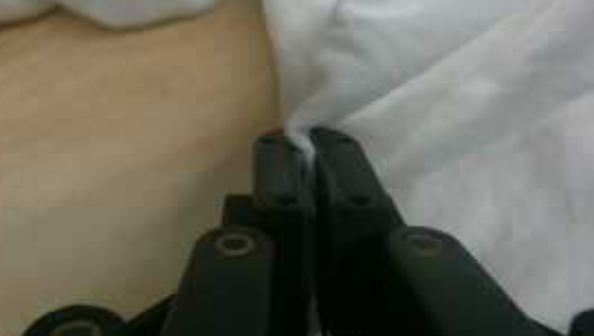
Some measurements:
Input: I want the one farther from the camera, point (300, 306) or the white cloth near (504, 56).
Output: The white cloth near (504, 56), I'd say.
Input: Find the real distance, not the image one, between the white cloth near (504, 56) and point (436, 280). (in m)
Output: I'd say 0.094 metres.
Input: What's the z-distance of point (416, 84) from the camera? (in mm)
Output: It's 132 millimetres away.
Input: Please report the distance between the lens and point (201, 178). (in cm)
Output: Roughly 12.4 centimetres from the viewpoint.
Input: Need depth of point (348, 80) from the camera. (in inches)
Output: Estimated at 4.8 inches.
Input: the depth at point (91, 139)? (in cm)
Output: Roughly 12.2 centimetres from the viewpoint.
